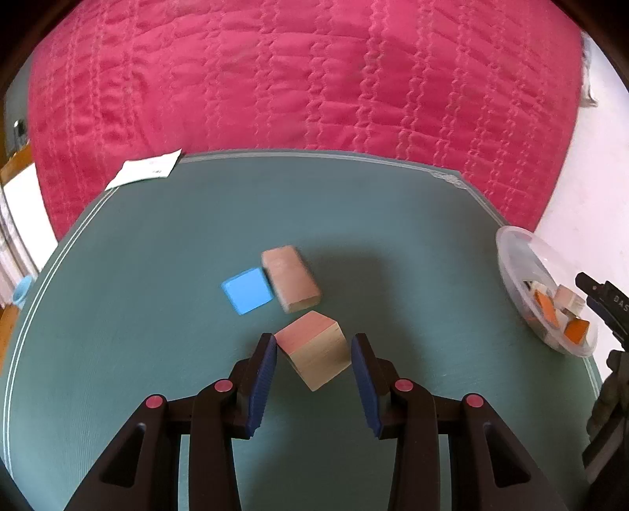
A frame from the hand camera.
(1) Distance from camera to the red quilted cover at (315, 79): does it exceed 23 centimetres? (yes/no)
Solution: yes
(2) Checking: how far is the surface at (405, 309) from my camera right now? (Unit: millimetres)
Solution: The surface at (405, 309) sits about 197 millimetres away.
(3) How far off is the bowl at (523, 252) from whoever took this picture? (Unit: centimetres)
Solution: It's 28.0 centimetres away.
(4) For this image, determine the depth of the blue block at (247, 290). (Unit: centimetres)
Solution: About 17.7 centimetres.
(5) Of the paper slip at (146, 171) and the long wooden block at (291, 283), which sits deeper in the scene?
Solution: I think the paper slip.
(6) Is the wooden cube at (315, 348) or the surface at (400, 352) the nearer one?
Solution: The wooden cube at (315, 348) is in front.
